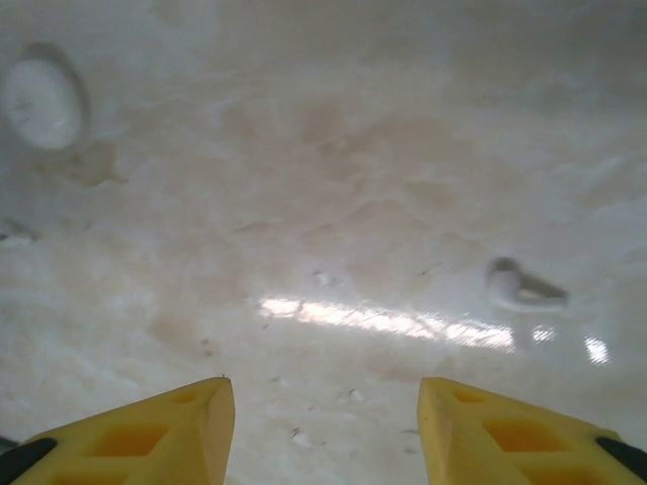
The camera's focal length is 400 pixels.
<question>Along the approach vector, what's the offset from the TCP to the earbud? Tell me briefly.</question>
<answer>8.4 centimetres along the approach axis.</answer>
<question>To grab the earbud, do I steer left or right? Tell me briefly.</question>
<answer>The earbud? right.</answer>
